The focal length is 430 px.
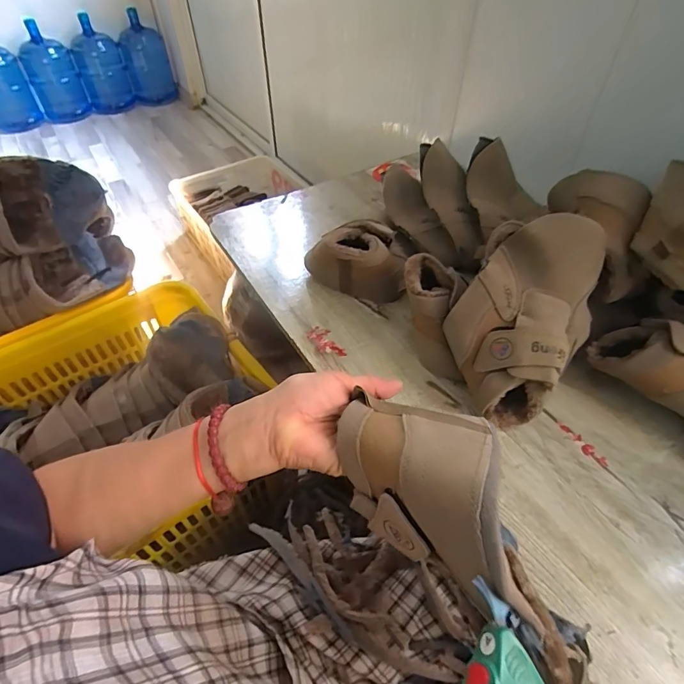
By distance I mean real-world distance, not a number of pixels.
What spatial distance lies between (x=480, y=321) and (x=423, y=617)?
0.320 metres

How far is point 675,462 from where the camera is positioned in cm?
51.4

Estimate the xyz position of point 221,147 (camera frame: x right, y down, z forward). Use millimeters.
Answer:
(-732, -1183, 2586)

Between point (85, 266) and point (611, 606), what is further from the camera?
point (85, 266)

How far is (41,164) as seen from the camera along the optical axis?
34.16 inches

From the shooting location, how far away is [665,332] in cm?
52.5

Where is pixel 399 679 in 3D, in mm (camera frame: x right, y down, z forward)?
(55, 327, 413)

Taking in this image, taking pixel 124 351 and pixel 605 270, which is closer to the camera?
pixel 605 270

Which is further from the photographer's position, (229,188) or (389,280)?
(229,188)

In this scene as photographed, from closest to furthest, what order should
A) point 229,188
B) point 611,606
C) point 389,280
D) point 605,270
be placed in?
point 611,606 < point 605,270 < point 389,280 < point 229,188

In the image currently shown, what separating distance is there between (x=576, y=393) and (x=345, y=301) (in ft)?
1.186

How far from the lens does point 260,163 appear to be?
6.130 ft

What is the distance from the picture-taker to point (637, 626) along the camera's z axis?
1.310ft

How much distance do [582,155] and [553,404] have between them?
51.3 cm

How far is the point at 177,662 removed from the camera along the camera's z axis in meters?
0.239

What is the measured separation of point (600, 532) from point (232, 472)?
40.1 centimetres

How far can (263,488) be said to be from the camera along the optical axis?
0.779 meters

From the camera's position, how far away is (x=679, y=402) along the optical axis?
50.5 centimetres

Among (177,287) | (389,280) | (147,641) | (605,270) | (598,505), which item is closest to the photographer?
(147,641)

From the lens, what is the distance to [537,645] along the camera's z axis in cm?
23.4

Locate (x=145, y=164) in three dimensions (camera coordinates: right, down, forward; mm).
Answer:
(-1107, -999, 2397)

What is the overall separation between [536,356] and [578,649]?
29.1 cm

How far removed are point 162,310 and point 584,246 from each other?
32.41 inches
